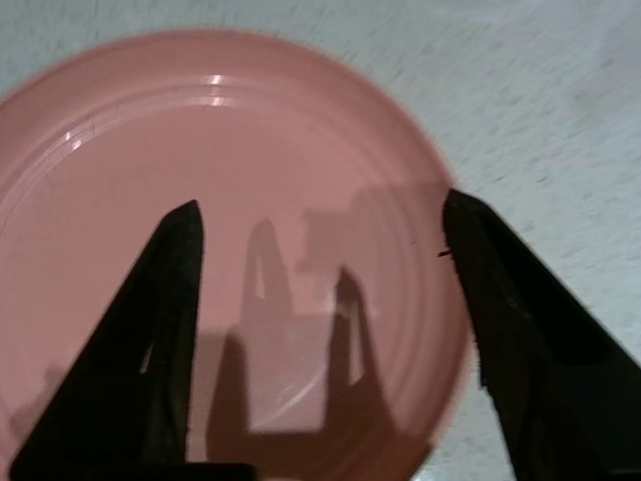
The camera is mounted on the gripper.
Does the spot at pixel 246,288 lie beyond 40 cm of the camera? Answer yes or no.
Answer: No.
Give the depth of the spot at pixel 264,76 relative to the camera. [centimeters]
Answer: 23.4 cm.
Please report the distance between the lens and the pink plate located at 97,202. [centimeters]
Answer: 21.4 cm.
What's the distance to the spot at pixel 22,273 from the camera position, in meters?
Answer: 0.201 m.
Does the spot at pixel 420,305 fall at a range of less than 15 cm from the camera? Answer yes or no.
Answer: No.
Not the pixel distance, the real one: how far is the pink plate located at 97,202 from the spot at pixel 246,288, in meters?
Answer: 0.074 m.
